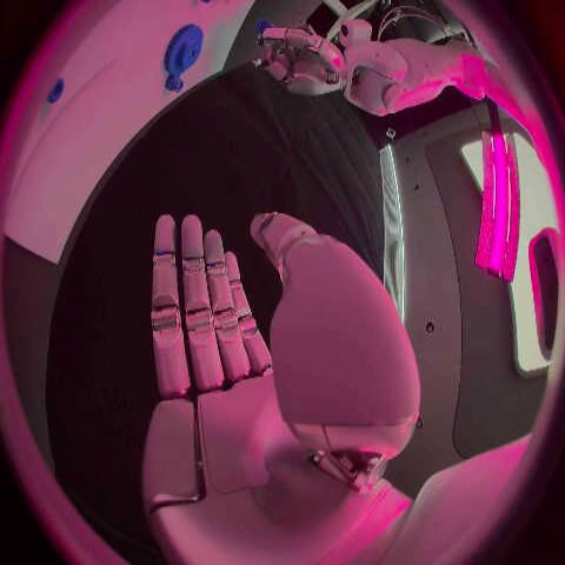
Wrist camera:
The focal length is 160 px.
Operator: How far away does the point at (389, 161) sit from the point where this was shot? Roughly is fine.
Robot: Looks like 1.6 m.
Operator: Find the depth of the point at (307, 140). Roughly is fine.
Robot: About 0.8 m.
